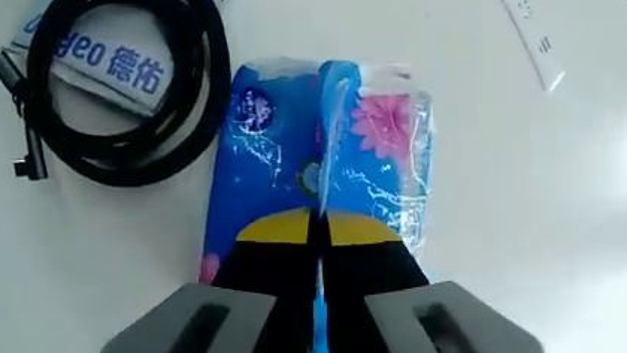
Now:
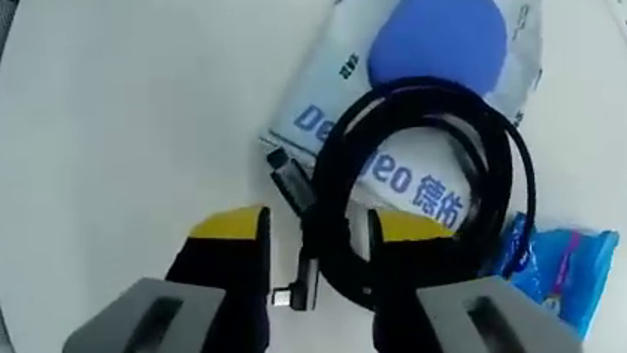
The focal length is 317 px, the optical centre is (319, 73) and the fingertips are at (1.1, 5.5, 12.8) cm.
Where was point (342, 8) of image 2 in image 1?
out of view
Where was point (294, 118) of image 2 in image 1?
[24, 27]
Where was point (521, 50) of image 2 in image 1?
out of view
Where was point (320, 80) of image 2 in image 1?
out of view
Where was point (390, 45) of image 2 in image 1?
out of view
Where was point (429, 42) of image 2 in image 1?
out of view
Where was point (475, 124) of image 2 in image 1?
out of view
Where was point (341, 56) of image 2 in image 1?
out of view
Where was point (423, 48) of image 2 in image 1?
out of view
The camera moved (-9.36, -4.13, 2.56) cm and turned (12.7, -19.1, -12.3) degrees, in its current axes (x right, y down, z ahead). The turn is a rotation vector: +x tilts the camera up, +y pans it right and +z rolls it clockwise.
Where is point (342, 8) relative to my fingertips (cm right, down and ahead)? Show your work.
Same point in image 1: out of view, so can't triangulate
Depth by eye ≈ 16.9 cm
Right of the camera = (x - centre x) * depth / focal length = (342 - 319) * 16.9 / 317 = 1.2 cm
Down from the camera = (y - centre y) * depth / focal length = (8 - 73) * 16.9 / 317 = -3.5 cm
From the fingertips = (right, down, depth) - fingertips = (1.2, -3.5, 16.9) - (1.1, 5.5, 12.8) = (0.1, -9.0, 4.1) cm
Would closing now pinch that exact spot? no
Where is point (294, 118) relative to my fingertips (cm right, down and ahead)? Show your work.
Same point in image 1: (24, 27)
Lens distortion: too large to triangulate
Depth by eye ≈ 13.4 cm
Right of the camera = (x - centre x) * depth / focal length = (294 - 319) * 13.4 / 317 = -1.1 cm
Down from the camera = (y - centre y) * depth / focal length = (118 - 73) * 13.4 / 317 = 1.9 cm
From the fingertips = (right, down, depth) - fingertips = (-1.1, 1.9, 13.4) - (1.1, 5.5, 12.8) = (-2.2, -3.6, 0.6) cm
Would closing now pinch that exact spot? no
